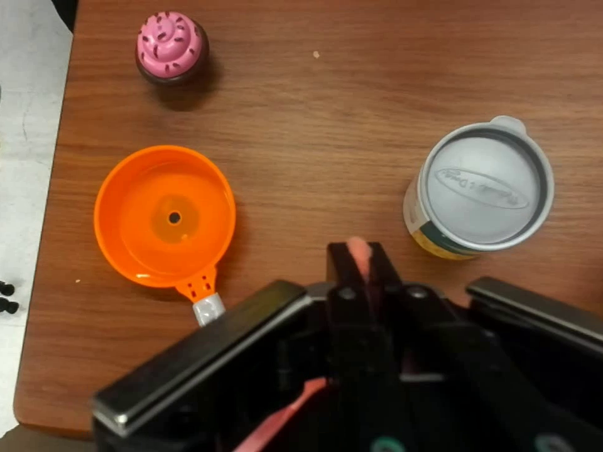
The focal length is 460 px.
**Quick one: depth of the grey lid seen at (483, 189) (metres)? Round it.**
0.25 m

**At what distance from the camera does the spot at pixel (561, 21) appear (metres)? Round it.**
0.32 m

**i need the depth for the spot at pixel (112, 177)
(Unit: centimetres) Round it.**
28 cm

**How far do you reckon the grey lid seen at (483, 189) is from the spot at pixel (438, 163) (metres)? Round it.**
0.03 m

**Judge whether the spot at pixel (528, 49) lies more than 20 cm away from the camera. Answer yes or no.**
Yes

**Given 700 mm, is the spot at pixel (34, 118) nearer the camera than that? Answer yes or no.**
No

